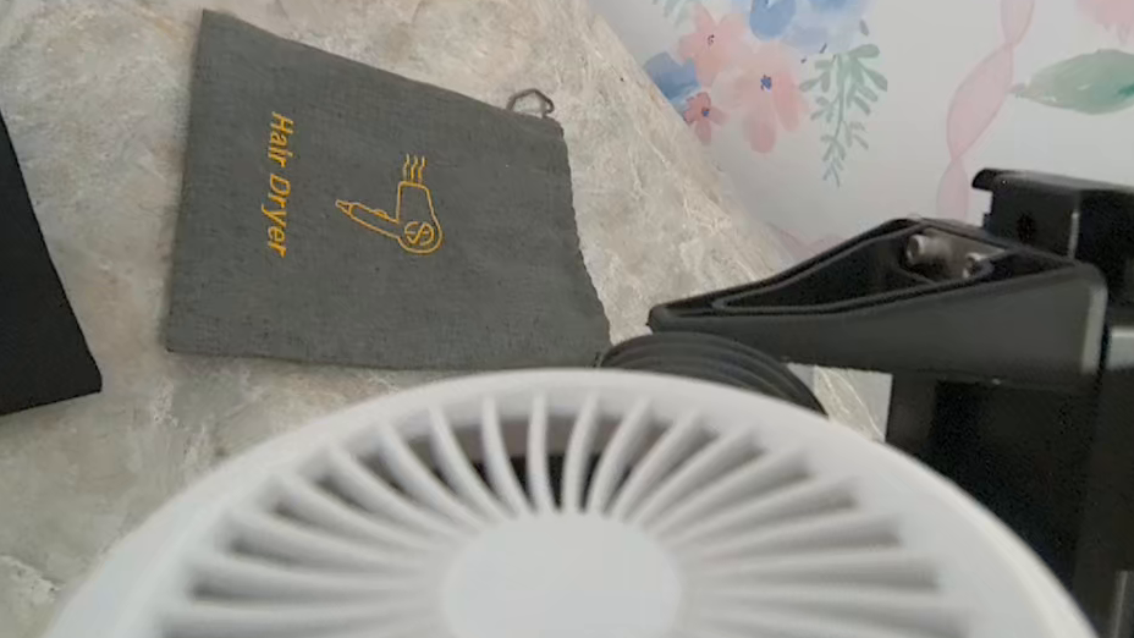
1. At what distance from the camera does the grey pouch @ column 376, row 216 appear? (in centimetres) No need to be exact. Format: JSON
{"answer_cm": 48}
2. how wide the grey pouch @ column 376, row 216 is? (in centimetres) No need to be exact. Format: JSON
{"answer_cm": 25}
